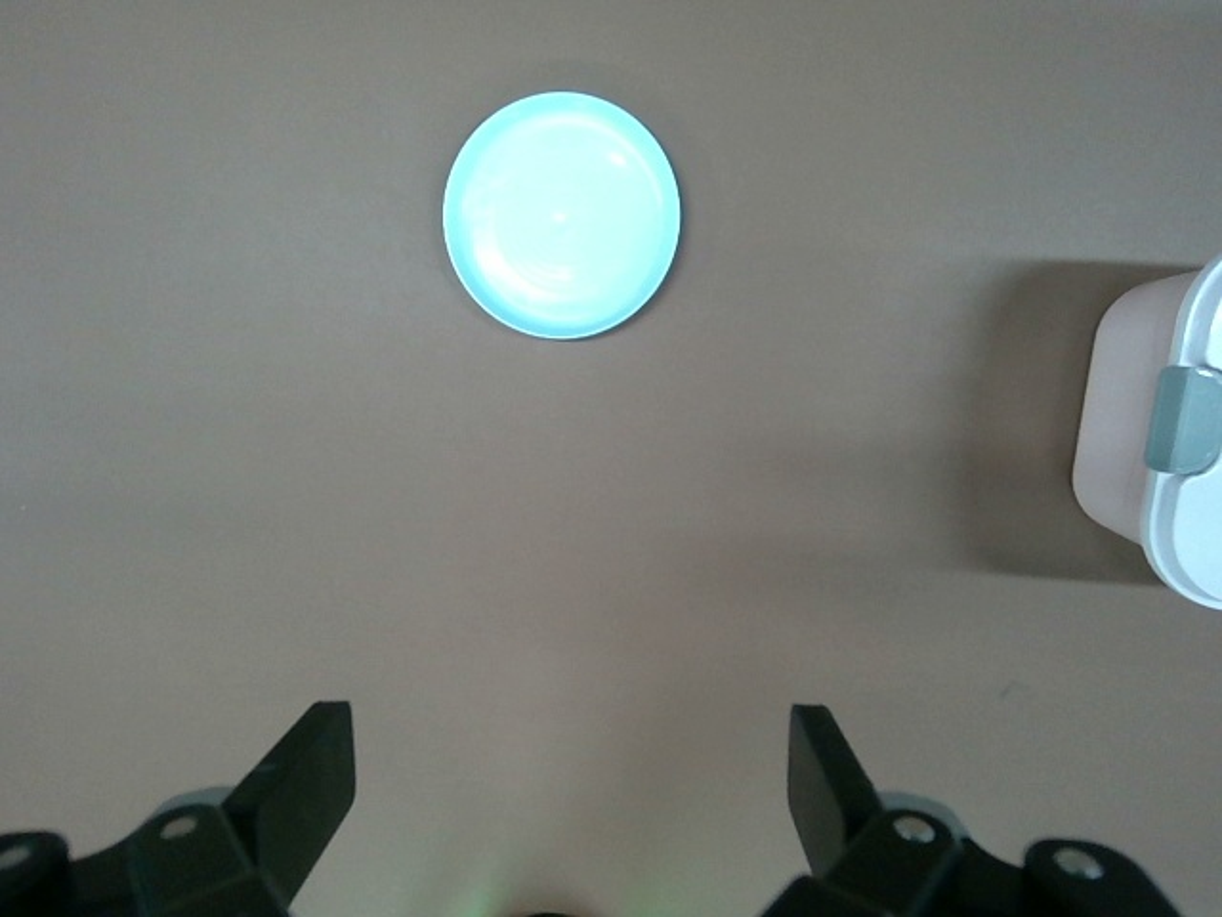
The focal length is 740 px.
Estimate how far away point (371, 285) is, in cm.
60.4
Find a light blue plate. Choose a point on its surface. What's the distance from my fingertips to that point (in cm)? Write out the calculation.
Where the fingertips would meet: pixel (570, 746), depth ≈ 16.4 cm
Light blue plate: pixel (562, 191), depth ≈ 57.7 cm
Forward = object depth − fingertip depth = 57.7 − 16.4 = 41.3 cm
Right of the fingertips ≈ -3.2 cm
Down from the fingertips ≈ -27.7 cm
Distance = √(forward² + right² + down²) = √(41.3² + (-3.2)² + (-27.7)²) = 49.8 cm
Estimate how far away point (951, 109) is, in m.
0.56
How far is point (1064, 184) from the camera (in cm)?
56.9
